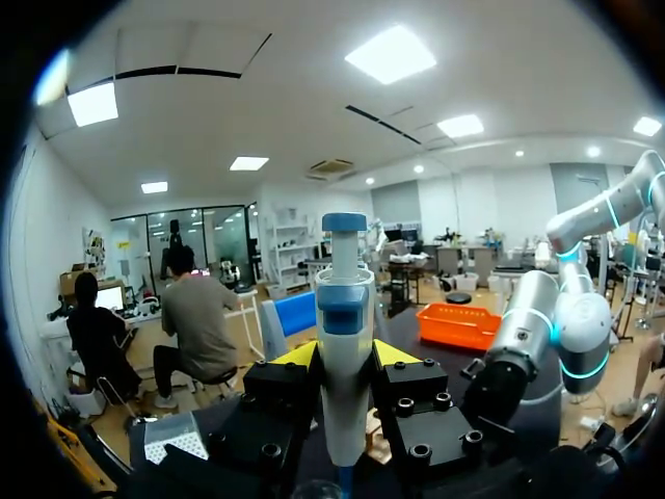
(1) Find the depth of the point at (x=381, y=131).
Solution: 2.8 metres.
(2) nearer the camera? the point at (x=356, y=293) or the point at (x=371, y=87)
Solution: The point at (x=356, y=293).
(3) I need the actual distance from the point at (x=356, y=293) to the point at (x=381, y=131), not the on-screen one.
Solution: 3.4 metres.
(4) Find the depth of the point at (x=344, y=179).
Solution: 5.0 metres.
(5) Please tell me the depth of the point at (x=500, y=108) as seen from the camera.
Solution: 1.7 metres.
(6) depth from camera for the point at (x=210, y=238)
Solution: 5.0 metres.
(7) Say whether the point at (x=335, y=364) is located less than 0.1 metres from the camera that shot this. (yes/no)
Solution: Yes.
